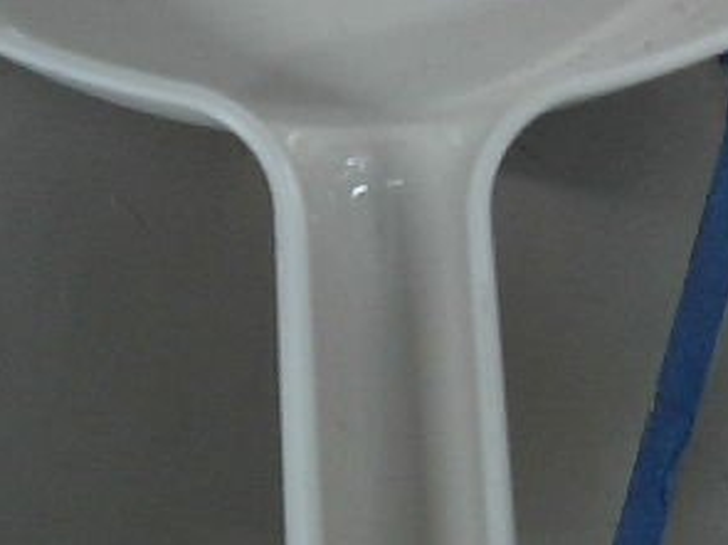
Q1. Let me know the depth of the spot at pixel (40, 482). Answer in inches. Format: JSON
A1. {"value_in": 9.6}

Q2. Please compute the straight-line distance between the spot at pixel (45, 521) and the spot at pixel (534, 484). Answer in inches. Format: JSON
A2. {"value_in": 4.2}

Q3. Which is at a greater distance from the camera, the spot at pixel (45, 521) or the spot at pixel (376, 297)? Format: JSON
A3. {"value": "spot at pixel (45, 521)"}

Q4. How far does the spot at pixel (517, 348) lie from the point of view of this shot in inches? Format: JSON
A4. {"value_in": 9.7}

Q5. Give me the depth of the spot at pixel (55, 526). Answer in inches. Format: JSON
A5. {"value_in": 9.6}

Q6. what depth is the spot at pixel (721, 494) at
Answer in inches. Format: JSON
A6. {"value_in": 9.8}

